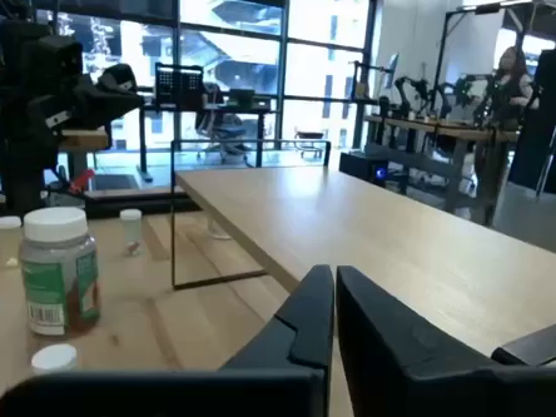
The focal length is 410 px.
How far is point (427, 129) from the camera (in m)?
3.249
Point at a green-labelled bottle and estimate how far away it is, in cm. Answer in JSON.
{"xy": [59, 282], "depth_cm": 36.3}
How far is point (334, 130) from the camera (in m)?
4.816
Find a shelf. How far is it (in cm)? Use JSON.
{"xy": [407, 246], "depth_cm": 28.0}
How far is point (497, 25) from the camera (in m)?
3.804
